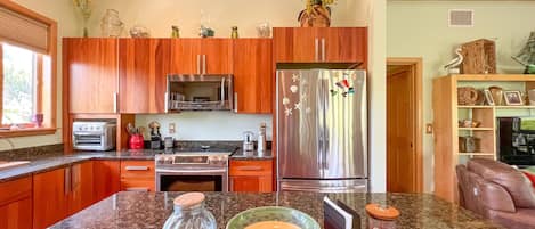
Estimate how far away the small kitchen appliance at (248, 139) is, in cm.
341.2
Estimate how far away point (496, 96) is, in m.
3.51
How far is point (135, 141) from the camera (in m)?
3.46
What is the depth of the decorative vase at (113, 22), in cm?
351.8
